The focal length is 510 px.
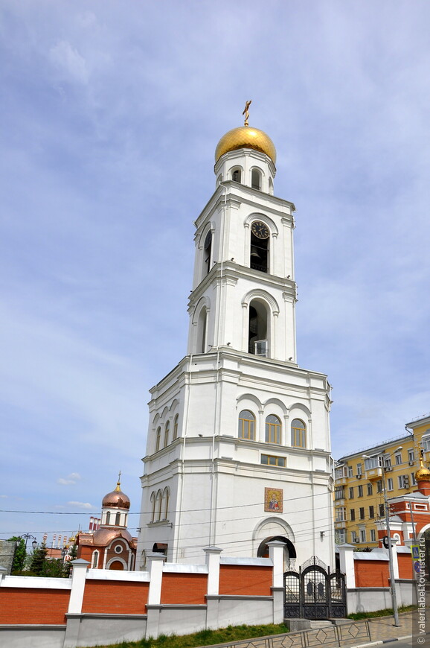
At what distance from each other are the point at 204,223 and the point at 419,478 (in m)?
20.9

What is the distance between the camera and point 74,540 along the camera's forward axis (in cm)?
6625

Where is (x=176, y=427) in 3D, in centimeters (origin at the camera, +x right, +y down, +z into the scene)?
(-206, 559, 2766)

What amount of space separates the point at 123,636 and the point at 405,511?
661 inches

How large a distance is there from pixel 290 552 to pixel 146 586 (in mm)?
9902

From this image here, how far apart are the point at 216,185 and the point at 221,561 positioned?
25510mm

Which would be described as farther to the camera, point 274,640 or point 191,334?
point 191,334

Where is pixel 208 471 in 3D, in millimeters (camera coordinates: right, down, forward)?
(-301, 6990, 24438)

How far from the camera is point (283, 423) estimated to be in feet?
90.2

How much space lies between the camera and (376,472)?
49.5 m

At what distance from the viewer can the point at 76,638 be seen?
15.7m

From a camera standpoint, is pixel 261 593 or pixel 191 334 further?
pixel 191 334

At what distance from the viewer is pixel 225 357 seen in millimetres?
26656

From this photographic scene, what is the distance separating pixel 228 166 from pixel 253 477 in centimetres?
2121

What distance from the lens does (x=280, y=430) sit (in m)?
27.3

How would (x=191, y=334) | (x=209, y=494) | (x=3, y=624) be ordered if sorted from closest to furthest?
1. (x=3, y=624)
2. (x=209, y=494)
3. (x=191, y=334)

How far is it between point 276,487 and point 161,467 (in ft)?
21.6

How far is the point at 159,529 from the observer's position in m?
26.3

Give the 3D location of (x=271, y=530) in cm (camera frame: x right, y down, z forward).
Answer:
(274, 993, 2472)

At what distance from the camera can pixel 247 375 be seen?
1075 inches

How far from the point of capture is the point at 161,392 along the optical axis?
31.3 metres

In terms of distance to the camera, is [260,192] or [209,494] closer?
[209,494]

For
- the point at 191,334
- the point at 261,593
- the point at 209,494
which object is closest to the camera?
the point at 261,593
